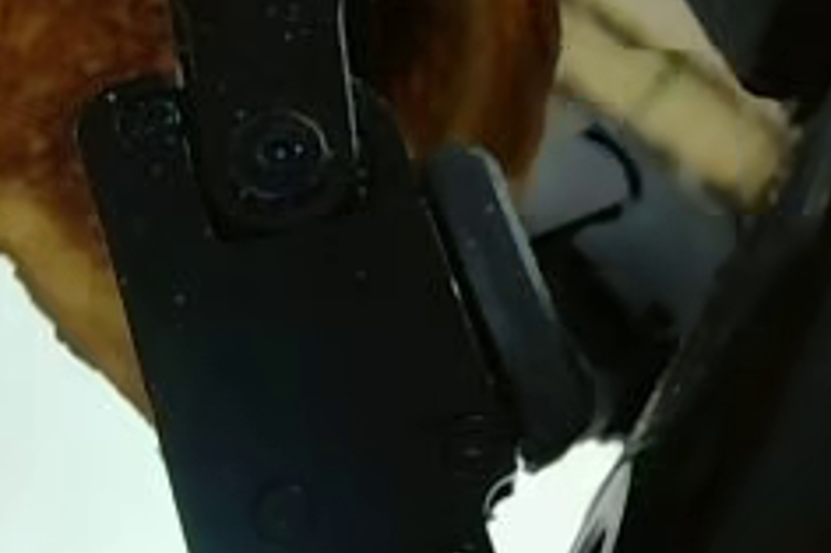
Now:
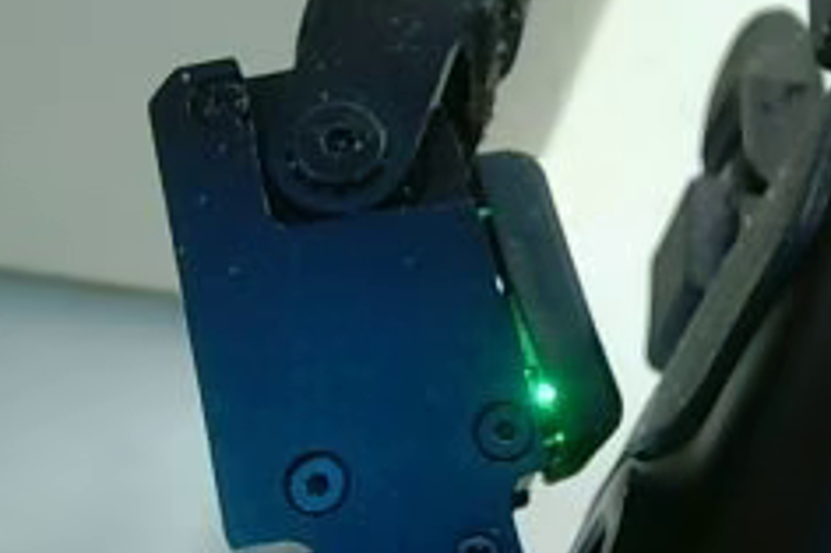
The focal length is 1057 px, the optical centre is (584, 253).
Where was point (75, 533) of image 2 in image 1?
out of view
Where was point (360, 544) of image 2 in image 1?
on the gripper
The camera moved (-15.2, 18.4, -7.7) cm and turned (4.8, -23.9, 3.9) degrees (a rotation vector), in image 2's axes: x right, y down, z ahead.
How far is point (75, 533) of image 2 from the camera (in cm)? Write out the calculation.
Match in image 1: out of view, so can't triangulate
Depth ≈ 19.5 cm
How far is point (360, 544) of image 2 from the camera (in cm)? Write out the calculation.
Match in image 1: it moves with the camera, so can't triangulate
Depth ≈ 7.1 cm
